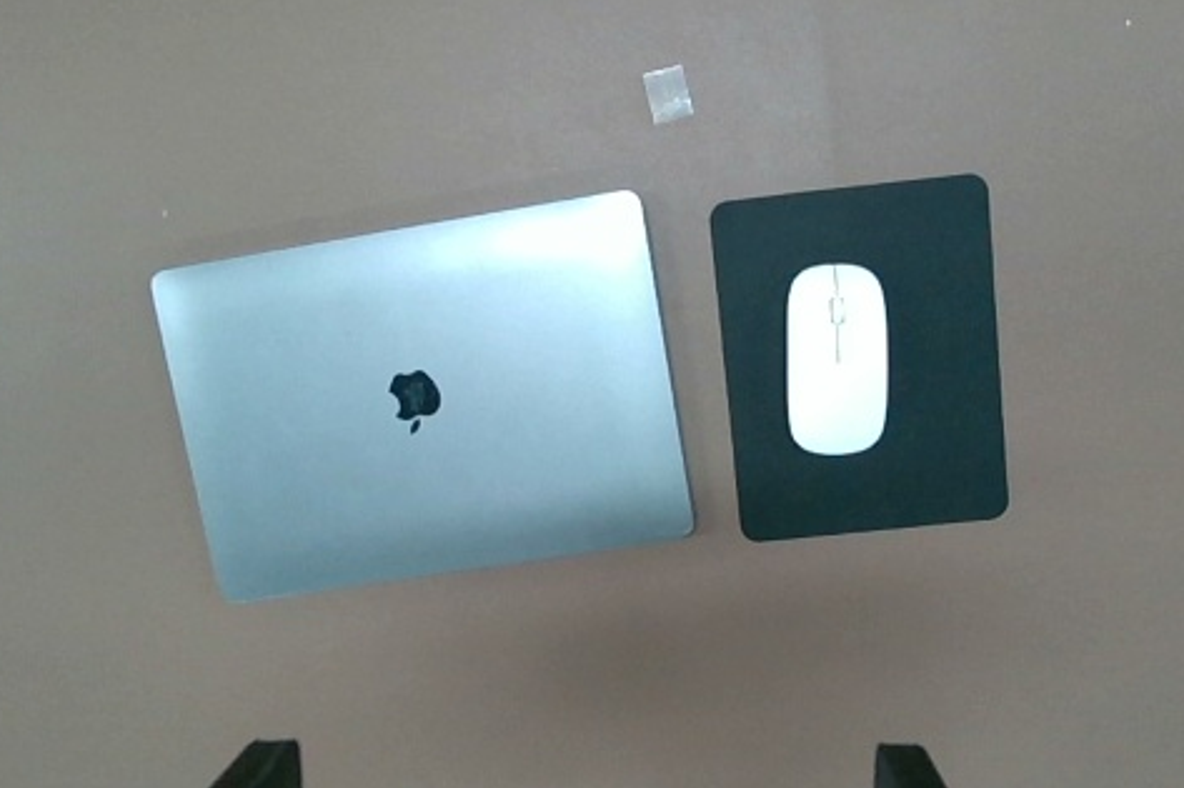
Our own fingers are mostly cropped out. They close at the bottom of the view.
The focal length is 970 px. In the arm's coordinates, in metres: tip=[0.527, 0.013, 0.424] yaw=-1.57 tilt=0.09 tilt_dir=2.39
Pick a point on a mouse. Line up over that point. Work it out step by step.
Mouse: at (834, 301)
Where the gripper would land: (678, 394)
Offset right in the picture ≈ 0.093 m
Offset up in the picture ≈ 0.055 m
Picture right, in the arm's axes = (cos(yaw), sin(yaw)) = (cos(-1.57), sin(-1.57)) = (0.001, -1.000)
Picture up, in the arm's axes = (-sin(yaw), cos(yaw)) = (1.000, 0.001)
Move = offset right × picture right + offset up × picture up = 0.093 × (0.001, -1.000) + 0.055 × (1.000, 0.001) = (0.055, -0.093) m
New position = tip + move = (0.527, 0.013) + (0.055, -0.093) = (0.582, -0.080) m
Length of the move = √(0.055² + (-0.093)²) = 0.108 m
Lined up before moving (within 0.02 m)? 0.108 ≥ 0.02, so no
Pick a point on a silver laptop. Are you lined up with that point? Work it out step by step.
Silver laptop: at (434, 396)
Where the gripper would land: (678, 394)
Offset right in the picture ≈ -0.146 m
Offset up in the picture ≈ 0.002 m
Picture right, in the arm's axes = (cos(yaw), sin(yaw)) = (cos(-1.57), sin(-1.57)) = (0.001, -1.000)
Picture up, in the arm's axes = (-sin(yaw), cos(yaw)) = (1.000, 0.001)
Move = offset right × picture right + offset up × picture up = -0.146 × (0.001, -1.000) + 0.002 × (1.000, 0.001) = (0.002, 0.146) m
New position = tip + move = (0.527, 0.013) + (0.002, 0.146) = (0.529, 0.159) m
Length of the move = √(0.002² + 0.146²) = 0.146 m
Lined up (within 0.02 m)? 0.146 ≥ 0.02, so no
